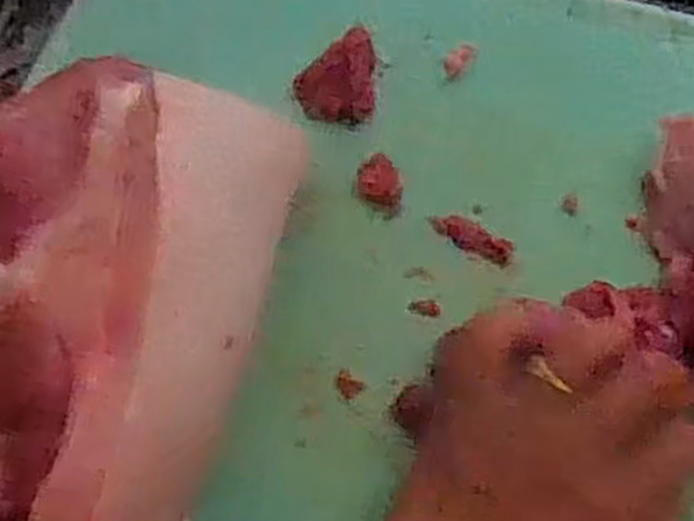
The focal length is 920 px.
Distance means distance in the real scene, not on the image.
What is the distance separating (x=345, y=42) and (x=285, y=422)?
0.537 feet

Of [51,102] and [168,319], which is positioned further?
[51,102]

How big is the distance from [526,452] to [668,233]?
0.117m

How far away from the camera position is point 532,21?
38.8 cm

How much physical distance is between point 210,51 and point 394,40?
80mm

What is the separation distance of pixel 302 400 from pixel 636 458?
5.45 inches

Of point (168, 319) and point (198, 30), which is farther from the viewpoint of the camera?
point (198, 30)

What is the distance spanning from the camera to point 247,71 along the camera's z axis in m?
0.398

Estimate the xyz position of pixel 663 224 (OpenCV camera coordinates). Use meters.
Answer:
(0.131, -0.015, 0.370)

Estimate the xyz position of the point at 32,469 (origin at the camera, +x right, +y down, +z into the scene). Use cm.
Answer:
(-9.9, 6.6, 29.7)

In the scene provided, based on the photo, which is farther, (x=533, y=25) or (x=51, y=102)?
(x=533, y=25)

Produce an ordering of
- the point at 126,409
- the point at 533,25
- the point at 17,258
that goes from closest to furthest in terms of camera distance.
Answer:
1. the point at 126,409
2. the point at 17,258
3. the point at 533,25

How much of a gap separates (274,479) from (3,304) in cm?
12.9

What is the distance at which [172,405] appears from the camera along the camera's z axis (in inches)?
12.06

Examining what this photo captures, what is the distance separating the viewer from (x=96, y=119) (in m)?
0.326

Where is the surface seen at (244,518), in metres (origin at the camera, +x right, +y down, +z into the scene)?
(-0.041, 0.103, 0.371)

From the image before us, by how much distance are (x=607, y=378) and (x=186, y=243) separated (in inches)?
6.15

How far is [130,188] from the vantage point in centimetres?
31.1

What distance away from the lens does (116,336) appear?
298mm

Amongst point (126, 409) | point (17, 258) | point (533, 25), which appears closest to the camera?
point (126, 409)

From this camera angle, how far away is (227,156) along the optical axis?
322 millimetres

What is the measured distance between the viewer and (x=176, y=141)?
12.15 inches

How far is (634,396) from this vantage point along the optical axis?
0.325 m
